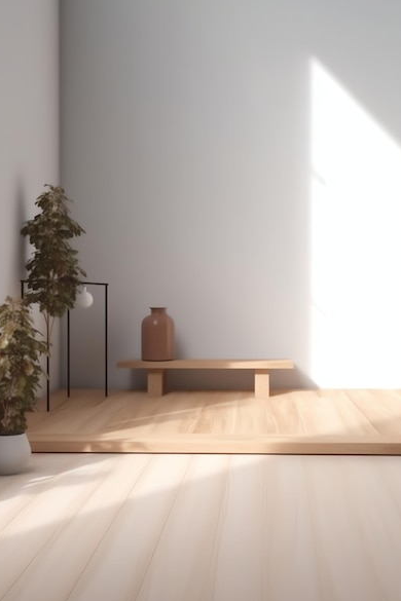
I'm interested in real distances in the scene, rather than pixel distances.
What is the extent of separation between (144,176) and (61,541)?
11.9 feet

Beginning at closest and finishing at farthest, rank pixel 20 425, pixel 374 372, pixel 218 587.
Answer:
pixel 218 587
pixel 20 425
pixel 374 372

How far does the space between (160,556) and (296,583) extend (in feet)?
1.36

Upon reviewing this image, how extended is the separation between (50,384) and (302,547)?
3352mm

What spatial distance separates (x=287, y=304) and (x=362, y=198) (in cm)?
90

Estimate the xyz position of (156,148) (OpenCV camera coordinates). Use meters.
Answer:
(-0.30, -1.06, 5.72)

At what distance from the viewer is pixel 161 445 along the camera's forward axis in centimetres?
374

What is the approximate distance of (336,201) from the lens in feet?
18.7

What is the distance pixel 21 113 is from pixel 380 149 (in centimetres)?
245

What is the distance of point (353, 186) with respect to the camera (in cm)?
568

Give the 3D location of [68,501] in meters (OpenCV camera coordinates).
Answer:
(-0.47, 0.71, 2.91)

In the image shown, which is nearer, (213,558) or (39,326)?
(213,558)

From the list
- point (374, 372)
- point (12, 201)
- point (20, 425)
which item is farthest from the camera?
point (374, 372)

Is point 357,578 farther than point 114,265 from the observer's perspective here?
No

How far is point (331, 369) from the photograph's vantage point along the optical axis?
18.6ft

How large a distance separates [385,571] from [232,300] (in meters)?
3.58

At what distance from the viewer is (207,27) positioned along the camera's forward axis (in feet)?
18.7

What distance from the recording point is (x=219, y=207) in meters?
5.70

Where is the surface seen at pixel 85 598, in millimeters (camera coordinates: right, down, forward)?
(-280, 728, 2008)

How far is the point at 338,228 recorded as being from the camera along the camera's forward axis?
5691 millimetres

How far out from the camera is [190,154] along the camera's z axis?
5714mm

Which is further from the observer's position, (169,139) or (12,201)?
(169,139)

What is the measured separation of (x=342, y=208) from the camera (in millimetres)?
5692
